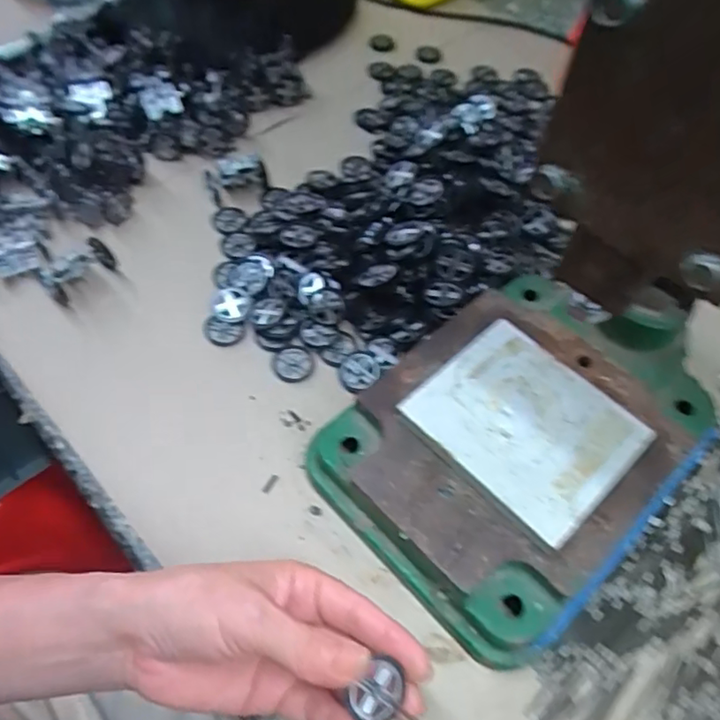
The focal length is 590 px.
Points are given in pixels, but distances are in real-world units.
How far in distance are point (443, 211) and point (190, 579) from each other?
301mm

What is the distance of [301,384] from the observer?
39.3 centimetres

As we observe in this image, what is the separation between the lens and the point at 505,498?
300 millimetres

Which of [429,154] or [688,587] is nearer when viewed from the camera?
[688,587]

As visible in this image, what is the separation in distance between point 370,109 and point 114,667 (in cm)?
48.7

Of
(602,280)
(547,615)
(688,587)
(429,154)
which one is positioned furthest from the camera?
(429,154)

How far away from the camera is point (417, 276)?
40.7 cm

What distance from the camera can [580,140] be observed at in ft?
0.600

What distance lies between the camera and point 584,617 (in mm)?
314

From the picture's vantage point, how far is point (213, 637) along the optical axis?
0.814 ft

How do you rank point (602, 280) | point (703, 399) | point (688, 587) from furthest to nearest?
point (703, 399) > point (688, 587) > point (602, 280)

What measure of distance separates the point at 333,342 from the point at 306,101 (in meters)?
0.286

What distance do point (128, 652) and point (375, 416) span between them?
0.166m

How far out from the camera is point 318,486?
1.141 feet

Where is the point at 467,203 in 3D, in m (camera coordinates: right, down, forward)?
(0.082, -0.118, 0.452)

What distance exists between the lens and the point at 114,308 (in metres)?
0.425

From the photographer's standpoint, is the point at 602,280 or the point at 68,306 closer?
the point at 602,280

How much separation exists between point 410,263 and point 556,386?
5.14 inches

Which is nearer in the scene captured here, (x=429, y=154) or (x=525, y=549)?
(x=525, y=549)

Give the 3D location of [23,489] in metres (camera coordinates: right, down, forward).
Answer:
(-0.350, 0.135, 0.619)

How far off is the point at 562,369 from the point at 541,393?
2.1 cm

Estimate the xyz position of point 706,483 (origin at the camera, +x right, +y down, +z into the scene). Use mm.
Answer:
(212, 76, 362)

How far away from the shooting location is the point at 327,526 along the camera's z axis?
34.0 cm
